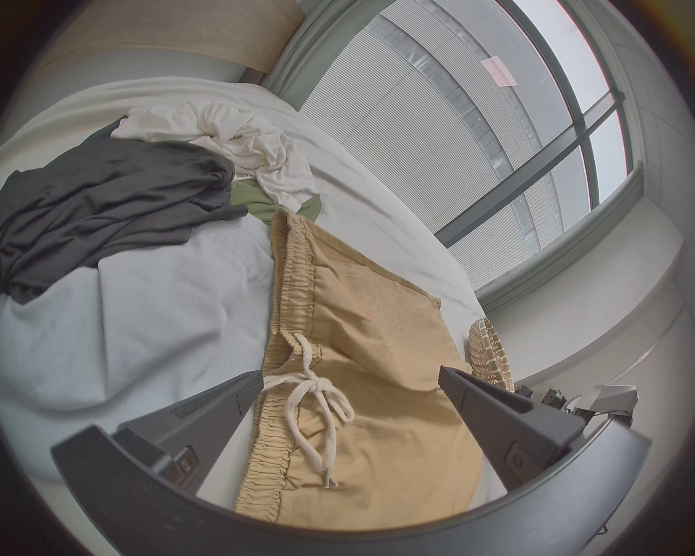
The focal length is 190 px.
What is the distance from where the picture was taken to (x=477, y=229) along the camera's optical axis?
1237mm

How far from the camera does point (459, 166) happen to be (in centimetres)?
102.8

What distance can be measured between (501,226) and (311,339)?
5.526 feet

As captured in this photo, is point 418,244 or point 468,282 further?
point 468,282

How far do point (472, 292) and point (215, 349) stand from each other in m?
1.48

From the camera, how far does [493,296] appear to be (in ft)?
5.01

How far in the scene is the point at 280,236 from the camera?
19.3cm

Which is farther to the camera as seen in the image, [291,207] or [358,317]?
[291,207]

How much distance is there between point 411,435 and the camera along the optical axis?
0.19 m

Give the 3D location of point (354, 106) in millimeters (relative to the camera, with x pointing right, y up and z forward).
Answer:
(47, 973, 835)

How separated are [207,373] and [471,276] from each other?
6.269ft

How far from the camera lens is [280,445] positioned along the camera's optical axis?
0.10 metres

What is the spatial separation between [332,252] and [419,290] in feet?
0.88

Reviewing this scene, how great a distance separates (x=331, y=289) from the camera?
0.17 meters

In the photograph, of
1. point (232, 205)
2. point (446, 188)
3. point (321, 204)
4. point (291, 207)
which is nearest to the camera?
point (232, 205)

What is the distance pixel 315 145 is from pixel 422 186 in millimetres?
884

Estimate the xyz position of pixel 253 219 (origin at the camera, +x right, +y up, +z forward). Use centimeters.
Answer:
(-9.7, 6.1, 17.8)

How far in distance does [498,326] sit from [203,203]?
228.6 cm

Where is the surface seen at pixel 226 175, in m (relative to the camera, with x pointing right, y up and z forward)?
(-0.133, 0.113, 0.168)

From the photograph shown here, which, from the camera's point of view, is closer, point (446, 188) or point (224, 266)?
point (224, 266)

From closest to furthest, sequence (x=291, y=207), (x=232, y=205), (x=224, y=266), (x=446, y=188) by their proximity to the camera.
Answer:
(x=224, y=266)
(x=232, y=205)
(x=291, y=207)
(x=446, y=188)

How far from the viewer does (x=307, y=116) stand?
0.86 m

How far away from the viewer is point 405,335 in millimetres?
317
